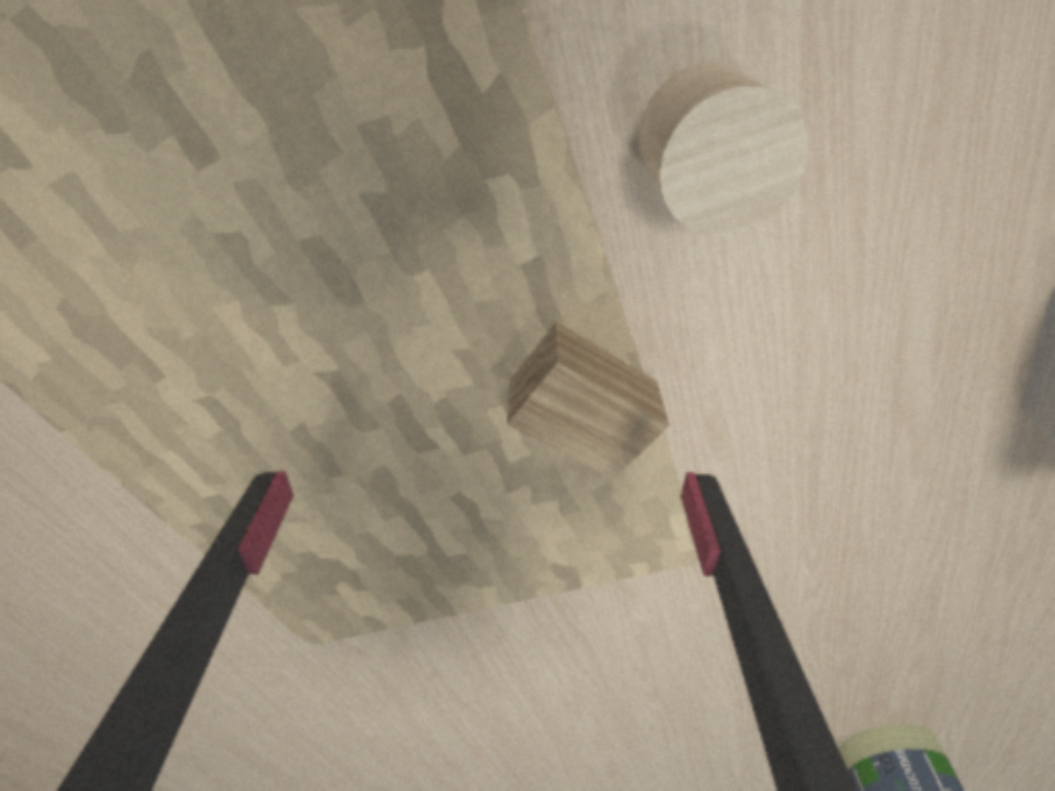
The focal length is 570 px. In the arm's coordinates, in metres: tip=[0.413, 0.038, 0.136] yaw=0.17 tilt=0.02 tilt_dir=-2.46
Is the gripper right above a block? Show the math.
Block: pixel (586, 402)
Spot straight below the gripper: (502, 330)
Gap right in the image ≈ 0.029 m
Gap up in the image ≈ -0.012 m
Image right, in the arm's axes = (cos(yaw), sin(yaw)) = (cos(0.17), sin(0.17)) = (0.986, 0.169)
Image up, in the arm's axes = (-sin(yaw), cos(yaw)) = (-0.169, 0.986)
Move = gap right × image right + gap up × image up = 0.029 × (0.986, 0.169) + (-0.012) × (-0.169, 0.986) = (0.031, -0.007) m
Goal = tip + move = (0.413, 0.038) + (0.031, -0.007) = (0.444, 0.031) m
Length of the move = √(0.031² + (-0.007)²) = 0.032 m
Lined up (within 0.02 m)? 0.032 ≥ 0.02, so no
